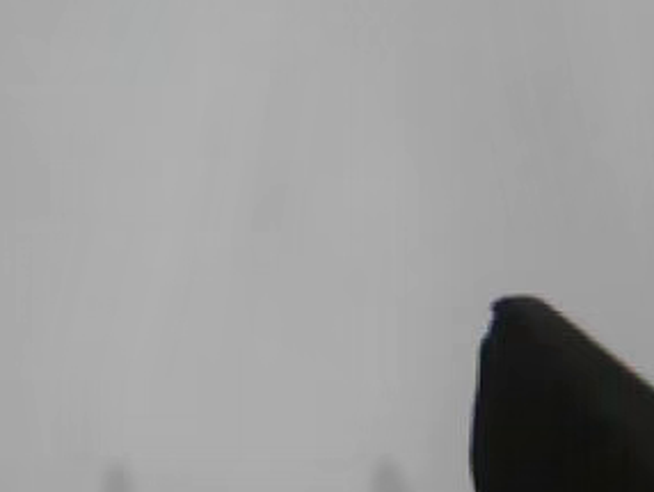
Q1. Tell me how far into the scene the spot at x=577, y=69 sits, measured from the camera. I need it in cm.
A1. 38.3

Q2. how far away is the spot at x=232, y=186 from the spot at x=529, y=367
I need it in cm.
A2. 25.7

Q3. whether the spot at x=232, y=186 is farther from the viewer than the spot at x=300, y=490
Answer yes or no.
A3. Yes.

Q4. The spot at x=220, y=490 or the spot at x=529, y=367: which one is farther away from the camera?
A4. spot at x=220, y=490

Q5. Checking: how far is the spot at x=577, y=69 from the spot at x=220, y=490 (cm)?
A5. 18.4

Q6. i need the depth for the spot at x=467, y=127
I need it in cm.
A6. 37.0

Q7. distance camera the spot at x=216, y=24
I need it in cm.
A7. 39.6

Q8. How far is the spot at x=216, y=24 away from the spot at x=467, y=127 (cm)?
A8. 9.7

